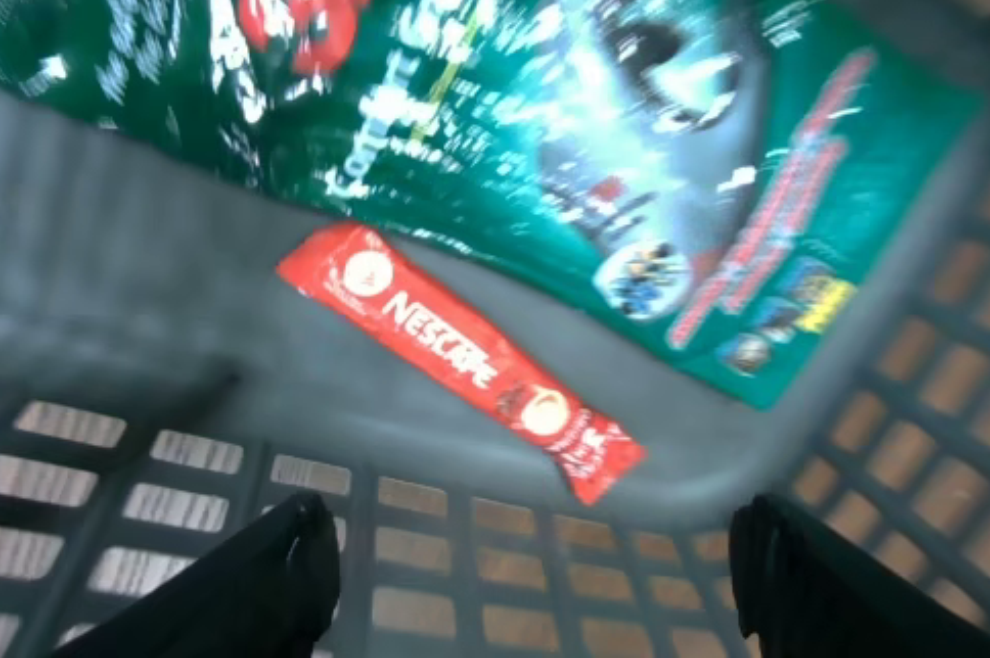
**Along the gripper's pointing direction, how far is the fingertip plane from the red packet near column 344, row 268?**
approximately 0.123 metres

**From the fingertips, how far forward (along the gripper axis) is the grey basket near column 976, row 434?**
approximately 0.113 metres

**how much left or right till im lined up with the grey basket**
right by 0.151 metres

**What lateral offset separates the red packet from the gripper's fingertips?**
left by 0.063 metres

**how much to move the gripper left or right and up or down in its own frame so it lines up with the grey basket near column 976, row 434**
right by 0.151 metres, down by 0.073 metres

